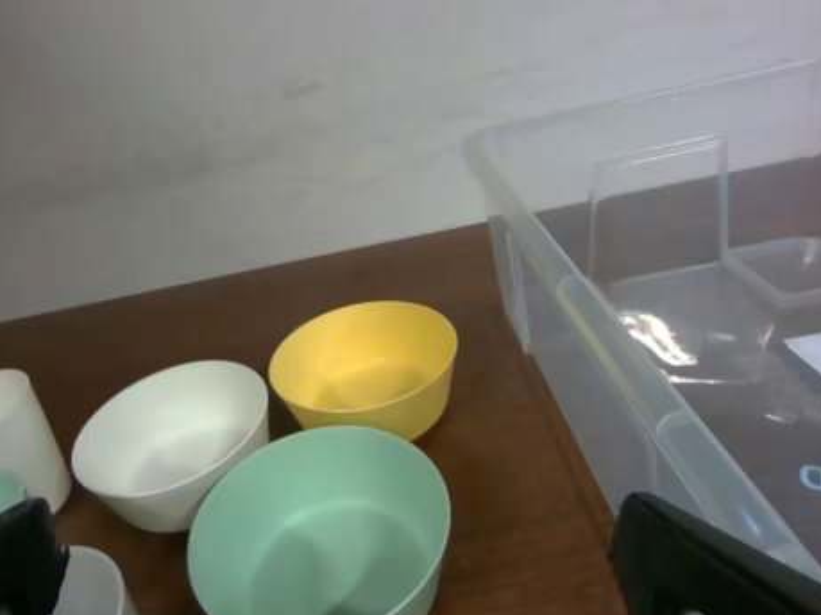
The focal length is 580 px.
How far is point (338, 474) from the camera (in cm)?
31.2
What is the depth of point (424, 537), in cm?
27.8
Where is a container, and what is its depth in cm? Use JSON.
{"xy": [702, 204], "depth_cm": 43.3}
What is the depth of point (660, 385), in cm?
16.9
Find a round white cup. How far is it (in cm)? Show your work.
Pixel: (172, 431)
Endpoints: (111, 504), (237, 365)
Span in pixels = √((237 − 111)² + (504 − 365)²) = 188 px
Physical span ≈ 11.5 cm
Distance from the camera = focal length × physical span ÷ span in pixels = 580 × 11.5 ÷ 188 = 35.5 cm
